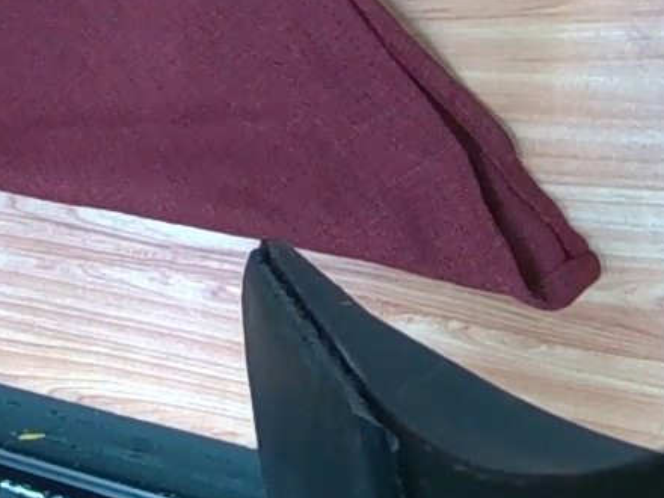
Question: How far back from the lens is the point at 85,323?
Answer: Approx. 35.4 cm

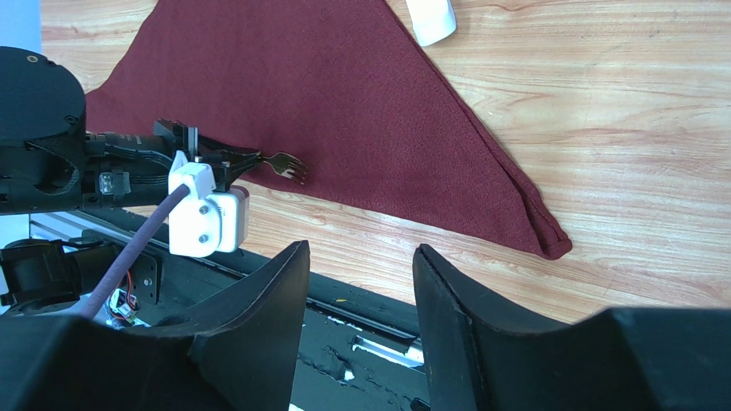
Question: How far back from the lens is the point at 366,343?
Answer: Approx. 35.9 cm

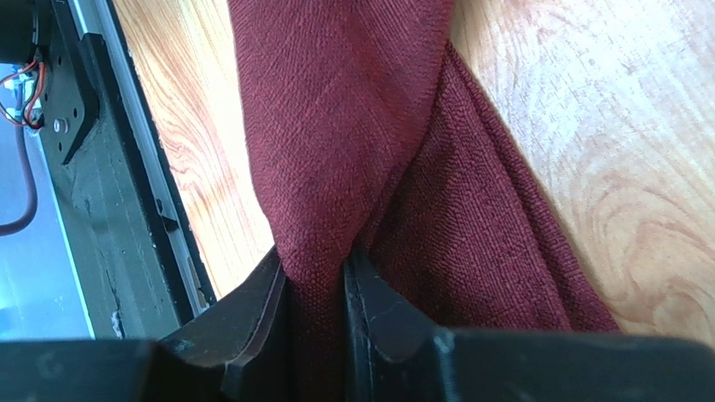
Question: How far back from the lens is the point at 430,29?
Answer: Approx. 12.2 cm

